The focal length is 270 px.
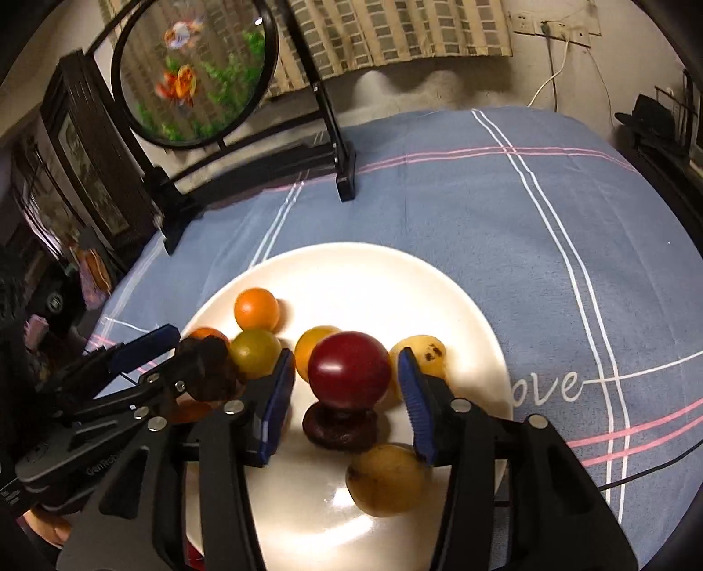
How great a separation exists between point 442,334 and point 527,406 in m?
0.072

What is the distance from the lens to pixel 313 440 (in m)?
0.124

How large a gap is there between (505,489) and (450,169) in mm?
309

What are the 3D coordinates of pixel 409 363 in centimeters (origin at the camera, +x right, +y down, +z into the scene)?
(2.4, 3.0, 10.1)

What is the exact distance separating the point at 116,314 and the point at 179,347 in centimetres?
33.8

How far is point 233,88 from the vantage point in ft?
0.883

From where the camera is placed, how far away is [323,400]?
0.391 feet

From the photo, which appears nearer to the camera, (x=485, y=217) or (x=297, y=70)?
(x=485, y=217)

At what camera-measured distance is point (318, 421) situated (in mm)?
128

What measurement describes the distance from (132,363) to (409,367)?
0.570ft

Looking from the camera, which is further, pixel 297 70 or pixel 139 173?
pixel 139 173

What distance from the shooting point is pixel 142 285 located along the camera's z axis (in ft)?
1.202

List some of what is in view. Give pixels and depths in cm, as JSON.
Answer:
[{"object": "dark brown fruit", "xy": [341, 425], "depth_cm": 12.2}, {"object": "greenish citrus", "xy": [255, 353], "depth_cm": 16.9}, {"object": "blue cloth", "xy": [505, 210], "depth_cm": 21.4}]

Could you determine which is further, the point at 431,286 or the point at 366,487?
the point at 431,286

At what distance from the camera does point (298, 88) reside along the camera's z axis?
652 mm

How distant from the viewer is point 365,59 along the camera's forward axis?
0.649 meters

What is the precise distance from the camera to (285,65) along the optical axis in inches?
23.11

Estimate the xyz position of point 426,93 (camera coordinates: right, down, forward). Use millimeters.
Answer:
(271, -667, 727)
